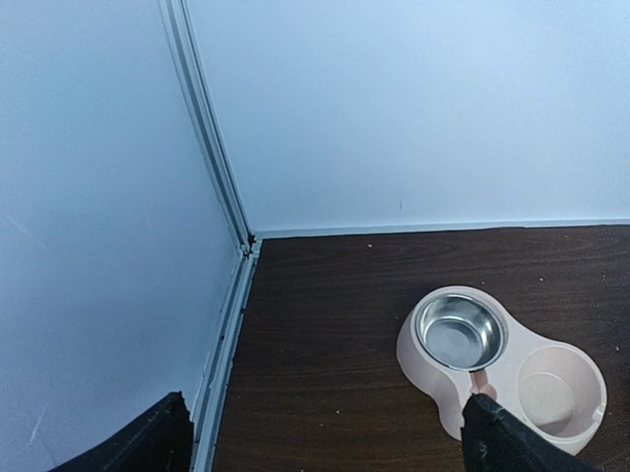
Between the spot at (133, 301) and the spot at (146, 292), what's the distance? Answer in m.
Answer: Roughly 0.027 m in a straight line.
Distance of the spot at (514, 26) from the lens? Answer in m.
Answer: The depth is 0.366 m.
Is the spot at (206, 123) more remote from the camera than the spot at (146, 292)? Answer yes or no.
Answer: Yes
